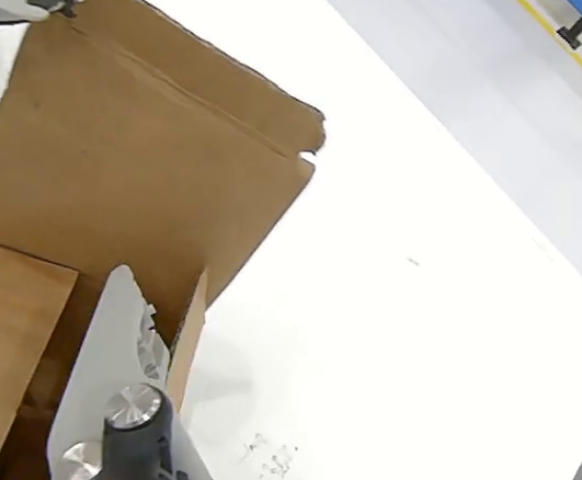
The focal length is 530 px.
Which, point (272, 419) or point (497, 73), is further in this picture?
point (497, 73)

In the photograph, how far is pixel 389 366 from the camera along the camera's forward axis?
12.67 inches

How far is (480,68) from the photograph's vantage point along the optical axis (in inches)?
73.41

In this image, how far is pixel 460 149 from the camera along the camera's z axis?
46.1cm

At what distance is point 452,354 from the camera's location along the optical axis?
13.48 inches

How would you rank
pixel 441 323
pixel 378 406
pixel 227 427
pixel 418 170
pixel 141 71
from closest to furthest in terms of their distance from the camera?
pixel 141 71, pixel 227 427, pixel 378 406, pixel 441 323, pixel 418 170

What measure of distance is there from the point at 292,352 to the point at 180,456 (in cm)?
21.5

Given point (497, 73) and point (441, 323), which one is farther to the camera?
point (497, 73)

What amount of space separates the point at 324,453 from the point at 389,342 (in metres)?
0.079

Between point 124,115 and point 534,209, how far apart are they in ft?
5.267

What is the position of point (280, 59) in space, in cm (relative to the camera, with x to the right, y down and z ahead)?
(-1.2, -13.9, 43.1)

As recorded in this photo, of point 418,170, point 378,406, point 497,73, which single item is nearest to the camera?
point 378,406

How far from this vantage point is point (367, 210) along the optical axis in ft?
1.253

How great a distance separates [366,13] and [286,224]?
156.6cm

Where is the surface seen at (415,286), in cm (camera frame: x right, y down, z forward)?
(7.9, 3.2, 36.2)

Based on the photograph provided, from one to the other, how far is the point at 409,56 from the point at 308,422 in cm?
161.5

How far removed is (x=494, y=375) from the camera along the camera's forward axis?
1.136 ft

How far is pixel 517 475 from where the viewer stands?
1.025 feet

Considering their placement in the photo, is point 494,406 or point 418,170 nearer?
point 494,406

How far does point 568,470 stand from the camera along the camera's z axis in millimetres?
325

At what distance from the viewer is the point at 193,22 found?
0.416 metres

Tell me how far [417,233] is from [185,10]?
0.233 meters

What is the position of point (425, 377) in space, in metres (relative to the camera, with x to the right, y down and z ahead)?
(0.078, 0.086, 0.327)
